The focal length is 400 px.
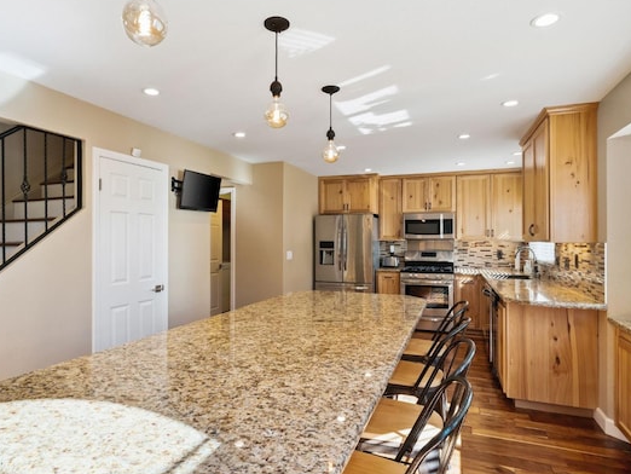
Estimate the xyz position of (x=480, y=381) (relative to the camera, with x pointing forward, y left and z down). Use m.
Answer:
(3.72, -1.49, 1.31)

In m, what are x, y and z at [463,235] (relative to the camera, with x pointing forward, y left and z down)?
(5.82, -2.11, -0.03)

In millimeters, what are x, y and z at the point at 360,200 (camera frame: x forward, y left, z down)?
(6012, -669, -557)

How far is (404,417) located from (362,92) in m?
1.98

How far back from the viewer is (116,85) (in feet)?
8.10

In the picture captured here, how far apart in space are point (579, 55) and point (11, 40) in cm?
293

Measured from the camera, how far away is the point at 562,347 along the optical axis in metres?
2.99

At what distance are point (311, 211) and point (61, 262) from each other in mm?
3750

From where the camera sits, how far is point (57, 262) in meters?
2.58

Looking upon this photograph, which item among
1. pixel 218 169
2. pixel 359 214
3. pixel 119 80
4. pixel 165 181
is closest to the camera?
pixel 119 80

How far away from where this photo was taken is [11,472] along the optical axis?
71 cm

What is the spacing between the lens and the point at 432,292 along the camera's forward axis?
5646 mm

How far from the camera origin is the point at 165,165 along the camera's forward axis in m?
3.52

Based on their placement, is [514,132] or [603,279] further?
[514,132]

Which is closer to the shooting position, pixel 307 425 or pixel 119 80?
pixel 307 425

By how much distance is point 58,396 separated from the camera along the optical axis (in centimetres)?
102

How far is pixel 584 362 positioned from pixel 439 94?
215 centimetres

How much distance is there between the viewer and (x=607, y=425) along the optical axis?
275 centimetres

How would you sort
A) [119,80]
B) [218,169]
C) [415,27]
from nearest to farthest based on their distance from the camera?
[415,27] → [119,80] → [218,169]

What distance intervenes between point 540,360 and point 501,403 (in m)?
0.48

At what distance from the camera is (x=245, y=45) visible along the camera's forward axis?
2.00 meters

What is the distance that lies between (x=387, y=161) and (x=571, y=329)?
2.81 metres

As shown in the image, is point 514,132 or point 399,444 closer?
point 399,444
